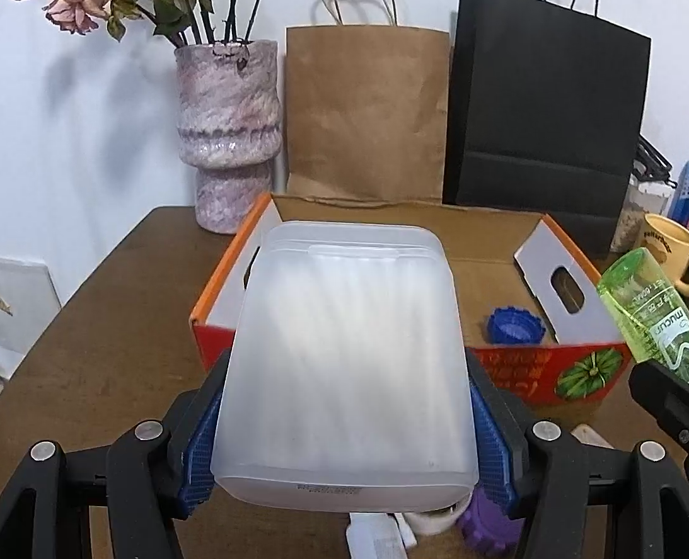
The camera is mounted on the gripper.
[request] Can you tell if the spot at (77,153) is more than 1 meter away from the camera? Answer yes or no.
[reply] no
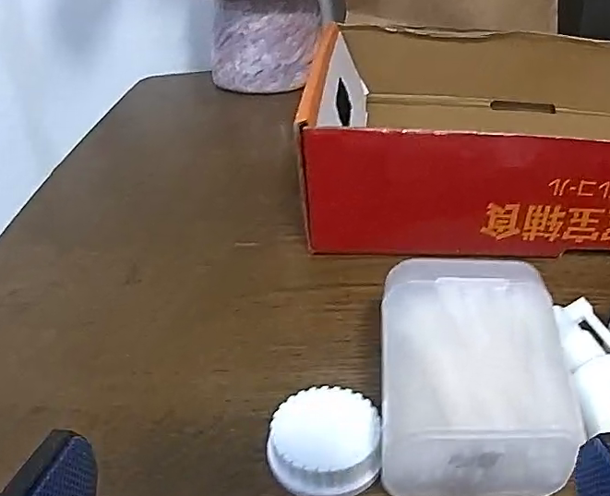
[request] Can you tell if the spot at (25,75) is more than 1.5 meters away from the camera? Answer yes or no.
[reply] no
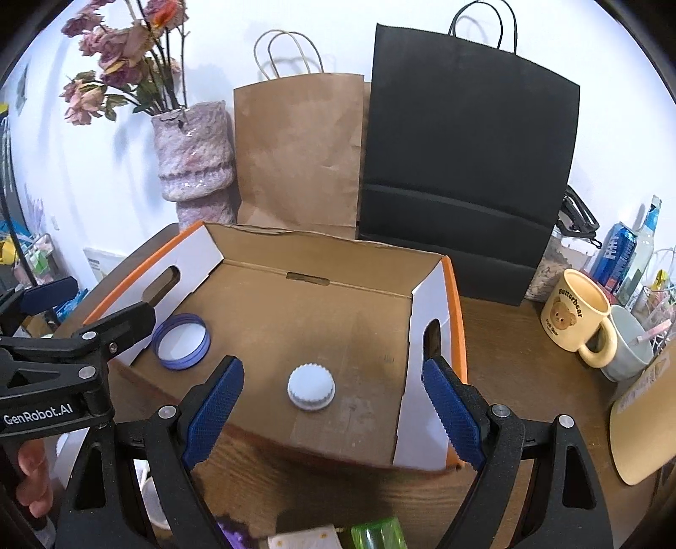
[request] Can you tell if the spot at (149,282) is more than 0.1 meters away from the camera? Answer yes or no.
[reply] yes
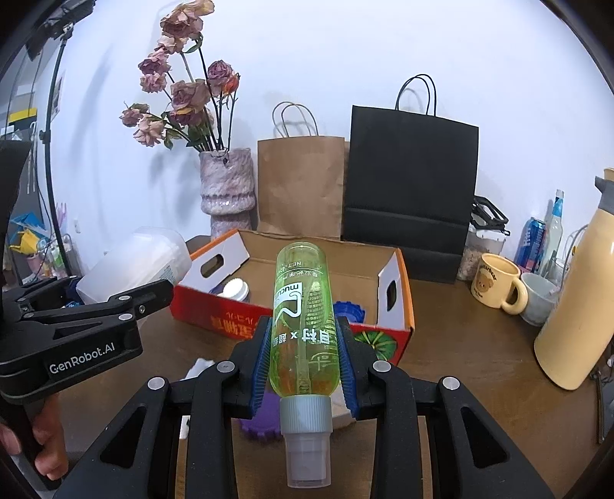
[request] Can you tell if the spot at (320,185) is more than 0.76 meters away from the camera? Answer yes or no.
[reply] no
